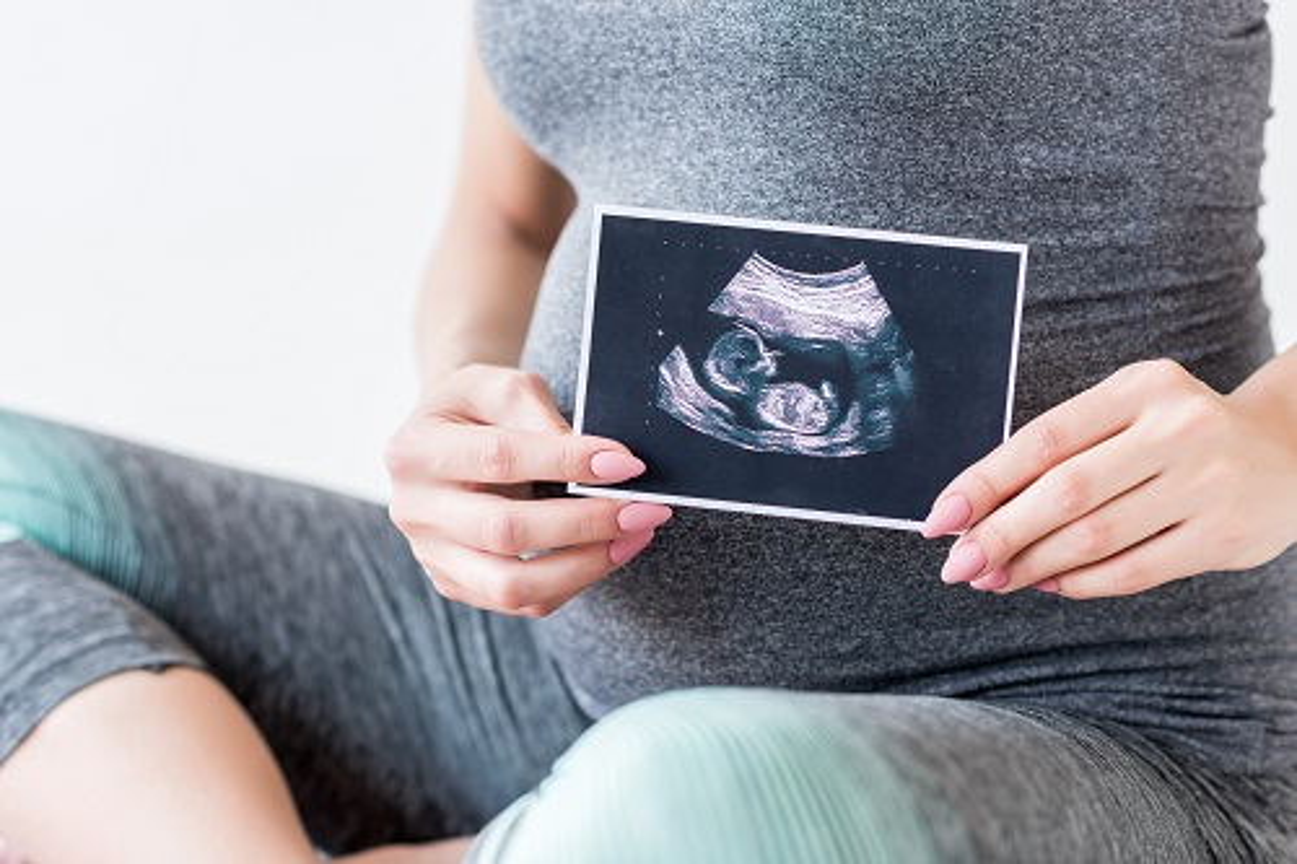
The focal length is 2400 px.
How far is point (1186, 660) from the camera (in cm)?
87.3
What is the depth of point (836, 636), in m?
0.885
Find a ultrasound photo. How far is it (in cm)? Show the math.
Pixel: (795, 364)
Edges: (582, 354), (1012, 374)
Span in pixels = √((1012 - 582)² + (374 - 354)²) = 430 px
True span ≈ 14.6 cm
Distance from the camera = focal length · true span / span in pixels = 2400 · 14.6 / 430 = 81.5 cm
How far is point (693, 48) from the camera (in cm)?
89.3
